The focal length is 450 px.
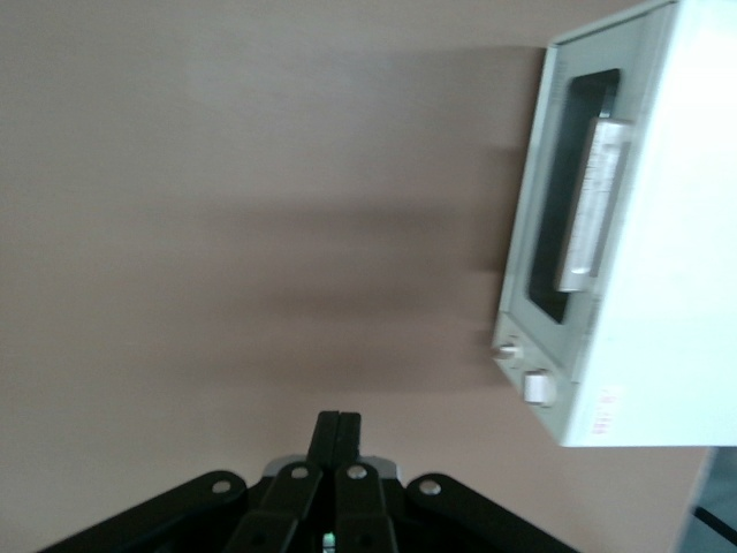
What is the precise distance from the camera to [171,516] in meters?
0.092

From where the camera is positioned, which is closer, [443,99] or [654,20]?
[654,20]

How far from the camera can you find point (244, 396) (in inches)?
22.47

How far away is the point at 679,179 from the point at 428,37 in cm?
28.1

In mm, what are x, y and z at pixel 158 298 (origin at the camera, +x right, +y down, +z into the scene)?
(-252, 25, 517)

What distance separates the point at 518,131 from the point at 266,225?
1.003 ft

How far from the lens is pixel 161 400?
0.558m

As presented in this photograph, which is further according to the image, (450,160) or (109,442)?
(109,442)

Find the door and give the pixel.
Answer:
(564,195)

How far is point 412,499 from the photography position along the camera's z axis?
10.2 cm

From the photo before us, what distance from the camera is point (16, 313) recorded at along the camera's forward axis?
0.502m

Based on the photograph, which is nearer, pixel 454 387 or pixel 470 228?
pixel 470 228

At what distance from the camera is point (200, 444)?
1.919ft

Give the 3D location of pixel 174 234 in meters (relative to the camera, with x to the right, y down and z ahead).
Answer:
(-0.223, -0.048, 0.496)

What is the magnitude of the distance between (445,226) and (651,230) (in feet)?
0.765

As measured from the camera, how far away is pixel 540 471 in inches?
26.52

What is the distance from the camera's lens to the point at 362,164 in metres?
0.495

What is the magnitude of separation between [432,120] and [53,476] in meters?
0.655
